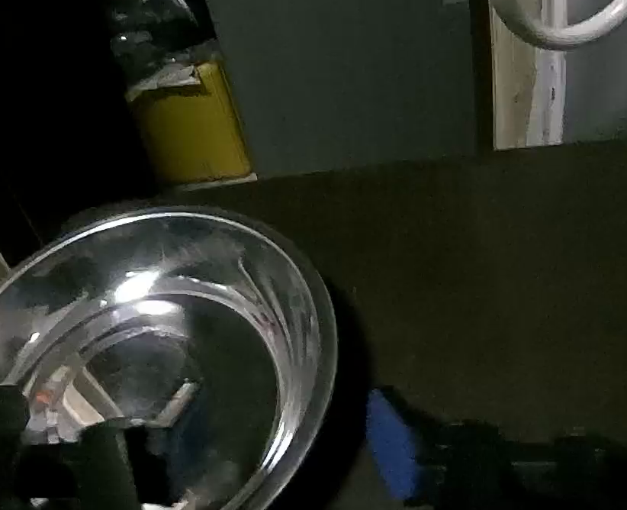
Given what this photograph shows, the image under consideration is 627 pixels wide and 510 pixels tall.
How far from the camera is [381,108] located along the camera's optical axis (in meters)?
0.937

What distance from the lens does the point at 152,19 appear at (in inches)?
50.90

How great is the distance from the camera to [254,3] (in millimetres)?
804

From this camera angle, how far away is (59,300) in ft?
0.705

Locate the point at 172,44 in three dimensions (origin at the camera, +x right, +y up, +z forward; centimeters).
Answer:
(-35.4, 53.5, 134.0)

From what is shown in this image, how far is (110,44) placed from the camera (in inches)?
49.82

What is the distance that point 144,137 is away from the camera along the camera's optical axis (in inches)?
57.70

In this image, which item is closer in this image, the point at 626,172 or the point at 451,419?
the point at 451,419

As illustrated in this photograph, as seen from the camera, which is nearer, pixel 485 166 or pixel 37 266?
pixel 37 266

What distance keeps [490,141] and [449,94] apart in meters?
0.301

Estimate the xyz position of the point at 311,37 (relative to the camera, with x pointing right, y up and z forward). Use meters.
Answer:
(-0.001, 0.342, 0.848)

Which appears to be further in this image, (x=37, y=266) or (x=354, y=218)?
(x=354, y=218)

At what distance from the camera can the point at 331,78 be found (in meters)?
0.899

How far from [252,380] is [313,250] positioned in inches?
3.30

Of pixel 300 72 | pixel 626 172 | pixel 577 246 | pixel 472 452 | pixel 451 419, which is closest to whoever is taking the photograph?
pixel 472 452

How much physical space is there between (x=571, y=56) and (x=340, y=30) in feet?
1.451

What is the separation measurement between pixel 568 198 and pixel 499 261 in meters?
0.055

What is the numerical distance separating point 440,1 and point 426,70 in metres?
0.124

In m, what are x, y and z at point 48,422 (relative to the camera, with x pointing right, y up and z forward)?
(-0.096, -0.062, 0.185)

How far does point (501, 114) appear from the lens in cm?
58.7

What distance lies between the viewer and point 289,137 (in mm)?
978

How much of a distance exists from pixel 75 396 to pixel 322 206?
14.5 cm

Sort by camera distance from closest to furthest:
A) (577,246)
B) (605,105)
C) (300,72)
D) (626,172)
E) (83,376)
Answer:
(83,376)
(577,246)
(626,172)
(605,105)
(300,72)
